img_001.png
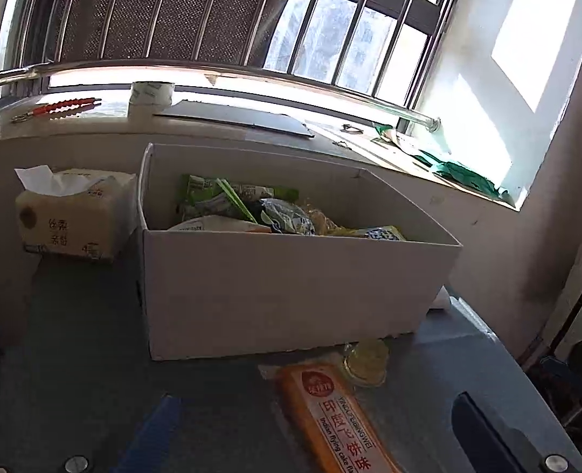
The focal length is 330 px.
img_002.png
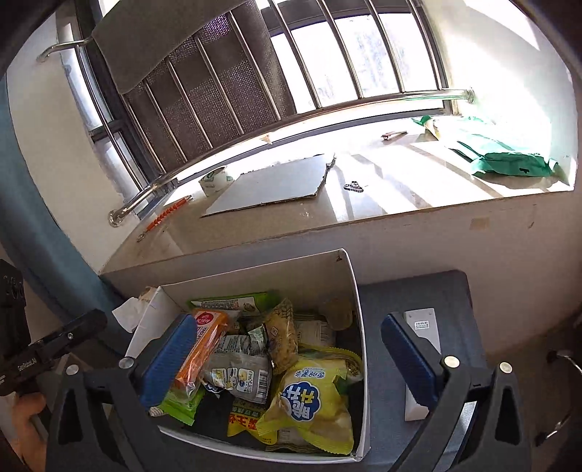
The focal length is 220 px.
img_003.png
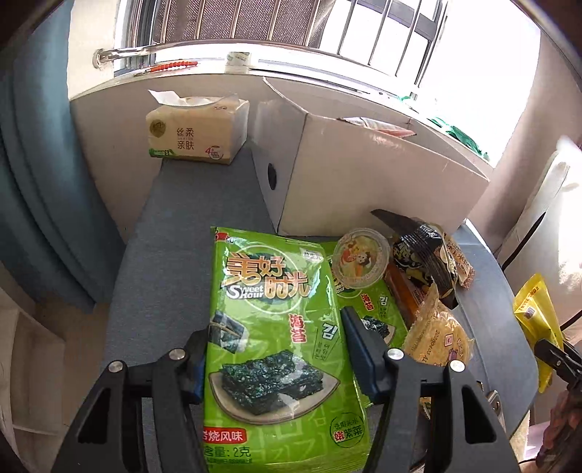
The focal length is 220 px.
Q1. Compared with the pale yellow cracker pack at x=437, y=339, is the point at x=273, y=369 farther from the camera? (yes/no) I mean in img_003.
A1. No.

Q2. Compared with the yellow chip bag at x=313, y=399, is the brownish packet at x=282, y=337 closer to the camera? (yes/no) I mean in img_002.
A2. No.

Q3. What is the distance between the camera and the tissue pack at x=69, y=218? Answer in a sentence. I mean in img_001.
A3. The image puts the tissue pack at x=69, y=218 at a depth of 11.7 in.

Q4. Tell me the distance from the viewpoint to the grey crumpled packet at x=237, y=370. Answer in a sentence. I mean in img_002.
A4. The camera is separated from the grey crumpled packet at x=237, y=370 by 8.2 in.

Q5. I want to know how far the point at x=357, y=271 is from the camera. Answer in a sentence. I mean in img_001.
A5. From the lens, the point at x=357, y=271 is about 10.2 in away.

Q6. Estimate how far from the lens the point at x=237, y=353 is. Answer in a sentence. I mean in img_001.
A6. The range from the camera to the point at x=237, y=353 is 10.5 in.

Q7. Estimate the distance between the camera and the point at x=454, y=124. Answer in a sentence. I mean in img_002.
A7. The depth of the point at x=454, y=124 is 14.0 in.

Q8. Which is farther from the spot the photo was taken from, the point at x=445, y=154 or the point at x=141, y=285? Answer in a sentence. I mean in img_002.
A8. Out of the point at x=445, y=154 and the point at x=141, y=285, the one further from the camera is the point at x=141, y=285.

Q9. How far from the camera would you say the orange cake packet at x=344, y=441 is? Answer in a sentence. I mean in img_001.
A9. Measured from the camera, the orange cake packet at x=344, y=441 is 7.9 in away.

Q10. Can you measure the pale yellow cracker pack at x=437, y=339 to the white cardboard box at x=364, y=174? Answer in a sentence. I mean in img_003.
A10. From the pale yellow cracker pack at x=437, y=339 to the white cardboard box at x=364, y=174 it is 5.6 in.

